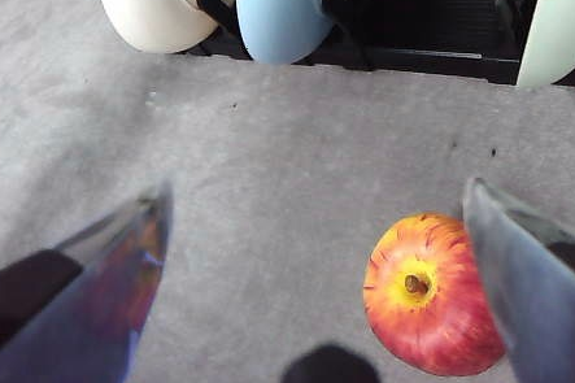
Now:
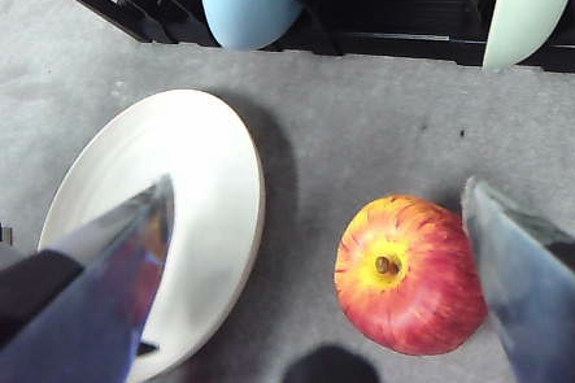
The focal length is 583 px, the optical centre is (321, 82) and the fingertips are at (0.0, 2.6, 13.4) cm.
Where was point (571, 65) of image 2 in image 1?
out of view
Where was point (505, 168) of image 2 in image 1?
[537, 188]
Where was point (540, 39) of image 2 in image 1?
out of view
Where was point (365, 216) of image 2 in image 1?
[395, 233]
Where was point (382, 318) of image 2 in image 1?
[410, 338]
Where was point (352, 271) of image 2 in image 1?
[381, 289]
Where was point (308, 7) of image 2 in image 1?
[339, 22]
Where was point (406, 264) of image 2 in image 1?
[435, 283]
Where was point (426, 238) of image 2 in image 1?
[456, 258]
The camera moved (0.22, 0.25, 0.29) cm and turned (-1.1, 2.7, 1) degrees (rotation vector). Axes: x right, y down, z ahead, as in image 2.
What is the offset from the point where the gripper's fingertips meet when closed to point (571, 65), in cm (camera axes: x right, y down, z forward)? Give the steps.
Same point in image 1: out of view, so can't triangulate
Depth by eye: about 31.5 cm
Right of the camera = (x - centre x) * depth / focal length = (571 - 321) * 31.5 / 583 = 13.5 cm
Down from the camera = (y - centre y) * depth / focal length = (65 - 82) * 31.5 / 583 = -0.9 cm
Offset = (right, down, depth) - fingertips = (13.5, -0.9, 31.5) - (0.0, 2.6, 13.4) = (13.5, -3.5, 18.1) cm
If I closed now, would that point be between the fingertips? no
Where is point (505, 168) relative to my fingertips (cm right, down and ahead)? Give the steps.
Same point in image 1: (537, 188)
Lens distortion: small
Corrected for the turn = (537, 188) rotated by (1.1, -2.7, -1) degrees = (507, 171)
Parallax in y = 171 - 168 = 3 px, too small to triangulate
Depth by eye: about 31.7 cm
Right of the camera = (x - centre x) * depth / focal length = (505 - 321) * 31.7 / 583 = 10.0 cm
Down from the camera = (y - centre y) * depth / focal length = (168 - 82) * 31.7 / 583 = 4.7 cm
Offset = (right, down, depth) - fingertips = (10.0, 4.7, 31.7) - (0.0, 2.6, 13.4) = (10.0, 2.1, 18.3) cm
If I closed now, would that point be between the fingertips? no
